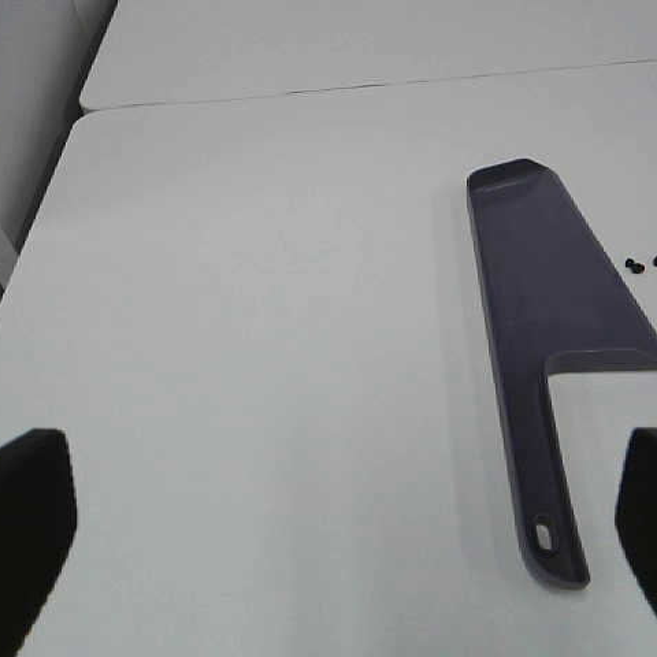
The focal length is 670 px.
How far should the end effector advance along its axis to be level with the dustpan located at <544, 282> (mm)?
In the gripper's forward direction, the gap from the tips to the dustpan located at <544, 282> measures 369 mm.
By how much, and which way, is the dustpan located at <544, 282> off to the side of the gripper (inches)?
The off-center distance of the dustpan located at <544, 282> from the gripper centerline is 6 in to the right.
